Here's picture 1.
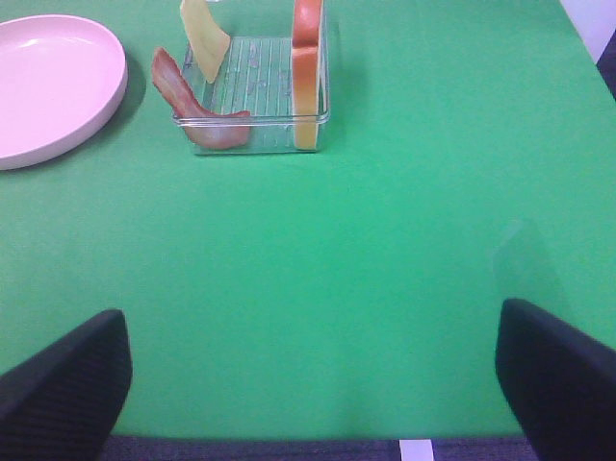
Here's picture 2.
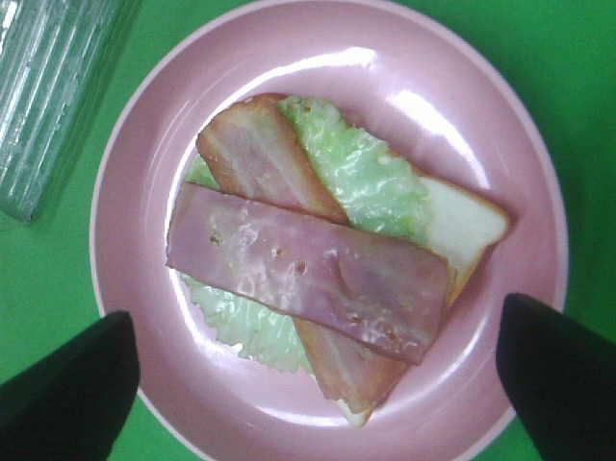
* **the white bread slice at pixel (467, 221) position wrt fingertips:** Right: 6.3 cm, up: 0.3 cm, forward: 7.0 cm
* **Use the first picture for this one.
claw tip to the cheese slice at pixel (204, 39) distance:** 41.8 cm
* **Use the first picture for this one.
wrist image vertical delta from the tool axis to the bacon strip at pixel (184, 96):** Up: 2.0 cm
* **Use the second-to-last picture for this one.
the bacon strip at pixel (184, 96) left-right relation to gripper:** Left
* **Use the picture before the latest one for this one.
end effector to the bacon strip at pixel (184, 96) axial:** 30.9 cm
